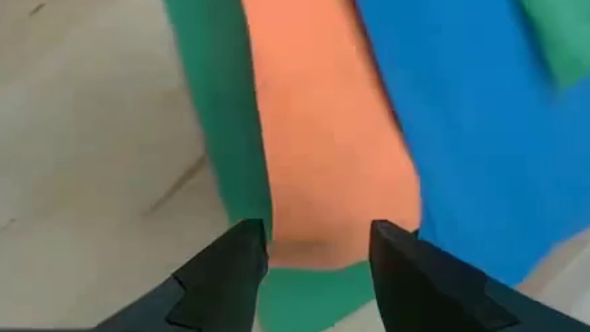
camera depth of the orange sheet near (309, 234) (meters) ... 0.133
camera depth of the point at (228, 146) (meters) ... 0.110
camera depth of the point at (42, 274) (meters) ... 0.102
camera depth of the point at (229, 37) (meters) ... 0.100
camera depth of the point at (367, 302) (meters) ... 0.166
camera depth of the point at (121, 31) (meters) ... 0.089
